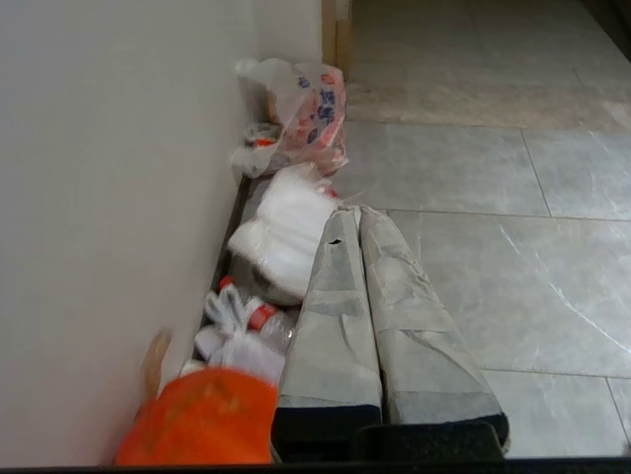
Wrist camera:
the spot at pixel (226,288) distance from lens (cm)	83.6
sensor-to-spot at pixel (628,156) distance (cm)	118.4
depth of the spot at pixel (219,112) (cm)	86.8
